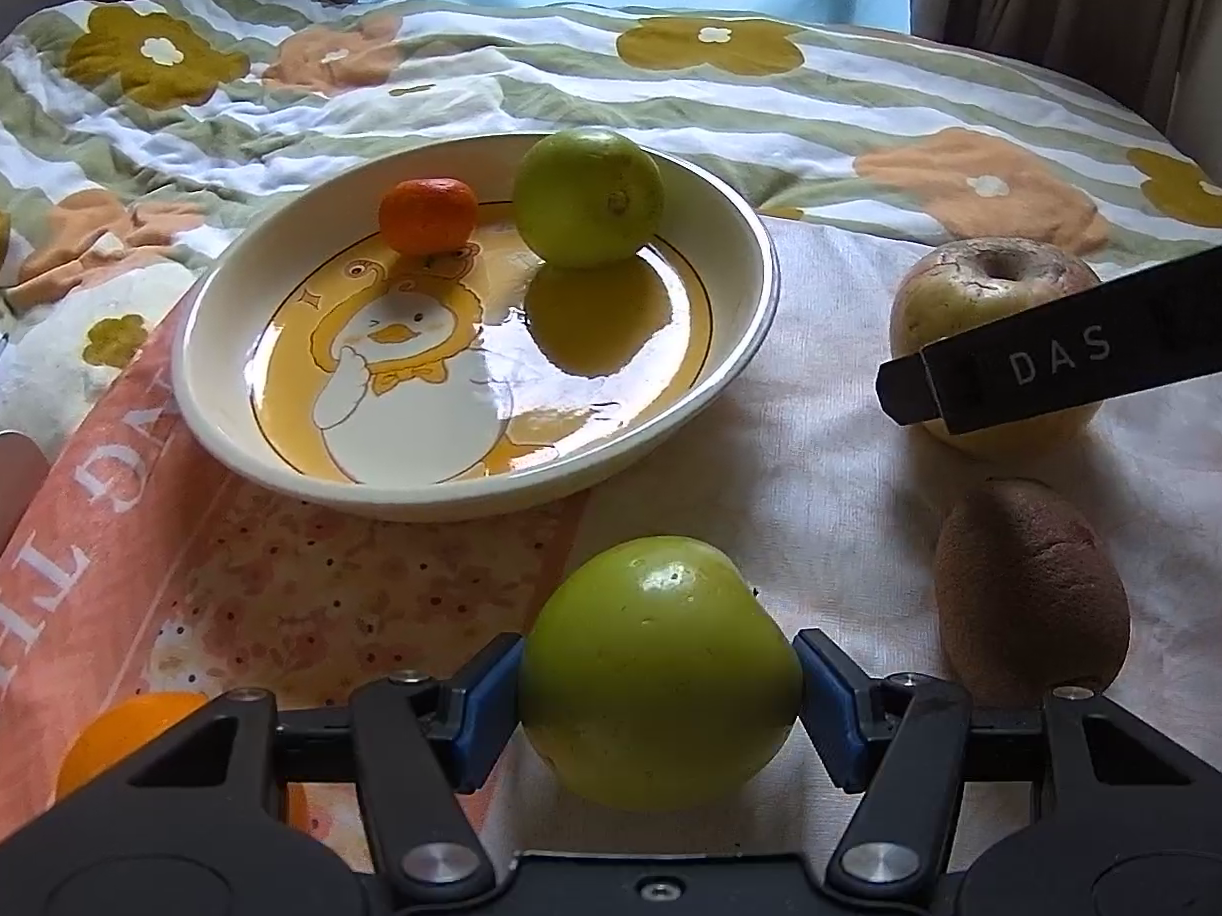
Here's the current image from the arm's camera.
If a divider were set up midway between the large green apple seen at <662, 689> and the orange seen at <428, 215>, which compartment would the large green apple seen at <662, 689> end up in, from the camera's view: right or left?
A) right
B) left
Answer: A
If you swept your gaze across the photo from one side edge to the other, which edge, right or left, should you start from to reach the yellowish apple seen at <962, 287> as late as possible?
A) left
B) right
Answer: A
From which side should air be blown at the yellowish apple seen at <962, 287> to move it toward the photo's middle, left or right?
A) right
B) left
Answer: A
Which side edge of the image does the orange seen at <428, 215> manage to be nearer to than the large green apple seen at <662, 689>, right or left?
A) left
B) right
Answer: A
